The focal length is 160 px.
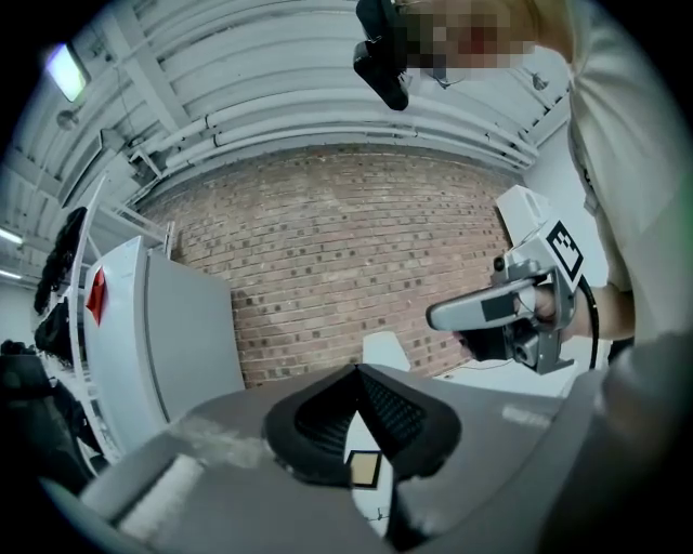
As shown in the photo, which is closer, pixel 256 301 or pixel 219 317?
pixel 219 317

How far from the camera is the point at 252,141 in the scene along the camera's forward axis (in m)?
0.82

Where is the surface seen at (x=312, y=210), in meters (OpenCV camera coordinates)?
(-0.230, -0.430, 0.940)

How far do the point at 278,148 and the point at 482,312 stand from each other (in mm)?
1532

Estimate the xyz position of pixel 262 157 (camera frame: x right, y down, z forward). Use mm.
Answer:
(-671, -948, 990)

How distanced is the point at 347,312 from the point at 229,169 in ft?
4.57

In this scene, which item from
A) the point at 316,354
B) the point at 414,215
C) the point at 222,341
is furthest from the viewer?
the point at 414,215

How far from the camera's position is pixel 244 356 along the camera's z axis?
76.1 centimetres

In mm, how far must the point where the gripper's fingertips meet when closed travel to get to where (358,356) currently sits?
796

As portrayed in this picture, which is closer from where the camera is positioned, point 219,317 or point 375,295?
point 219,317

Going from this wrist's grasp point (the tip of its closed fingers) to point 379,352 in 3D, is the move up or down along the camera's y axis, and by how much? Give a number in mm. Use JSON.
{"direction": "down", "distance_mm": 243}

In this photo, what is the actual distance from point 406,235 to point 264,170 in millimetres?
1096

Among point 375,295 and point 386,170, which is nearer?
point 375,295

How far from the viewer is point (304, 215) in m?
0.93

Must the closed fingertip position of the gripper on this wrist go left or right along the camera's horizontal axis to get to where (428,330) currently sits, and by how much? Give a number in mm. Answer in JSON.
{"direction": "right", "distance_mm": 449}

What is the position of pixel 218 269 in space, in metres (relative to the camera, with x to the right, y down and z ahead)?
(-0.793, -0.064, 0.826)

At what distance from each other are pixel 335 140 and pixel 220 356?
5.190 ft

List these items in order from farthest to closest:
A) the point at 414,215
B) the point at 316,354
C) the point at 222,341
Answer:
the point at 414,215 → the point at 316,354 → the point at 222,341

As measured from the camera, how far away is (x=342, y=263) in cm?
90.0

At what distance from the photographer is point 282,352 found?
0.79 meters

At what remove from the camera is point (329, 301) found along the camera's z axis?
859mm

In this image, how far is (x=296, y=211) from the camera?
36.60 inches

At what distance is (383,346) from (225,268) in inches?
37.84

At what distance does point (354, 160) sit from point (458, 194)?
2.850 feet

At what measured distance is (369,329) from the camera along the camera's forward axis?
2.799ft

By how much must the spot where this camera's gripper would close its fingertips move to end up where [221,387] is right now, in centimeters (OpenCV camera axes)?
(-54.2, 39.4, 39.0)

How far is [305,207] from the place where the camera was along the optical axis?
0.94m
